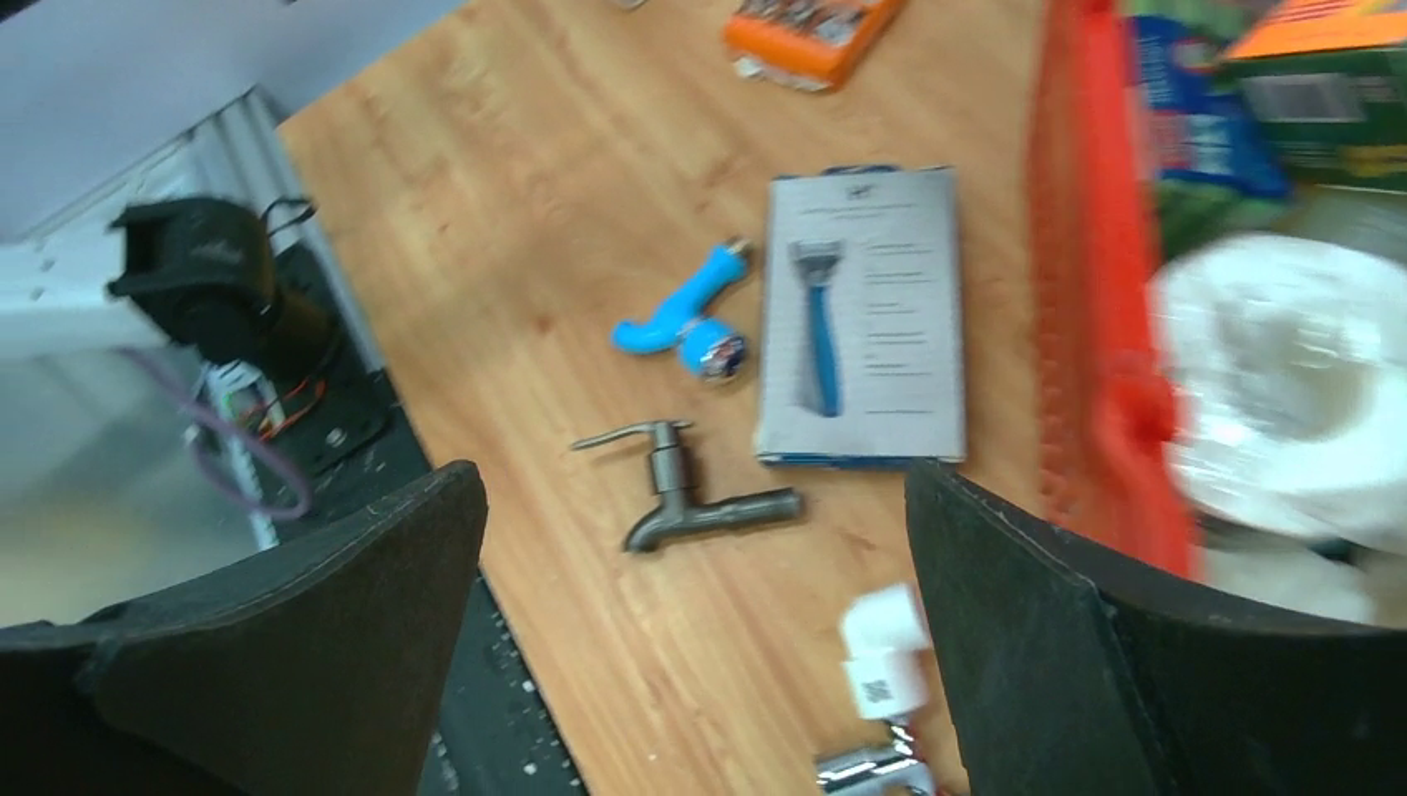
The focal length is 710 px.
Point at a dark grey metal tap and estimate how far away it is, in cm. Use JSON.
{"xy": [681, 518], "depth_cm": 41.9}
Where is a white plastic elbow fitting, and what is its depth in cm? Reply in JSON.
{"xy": [881, 626], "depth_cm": 35.5}
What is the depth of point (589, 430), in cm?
47.3
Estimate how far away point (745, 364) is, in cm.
46.6
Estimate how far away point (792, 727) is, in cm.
38.5
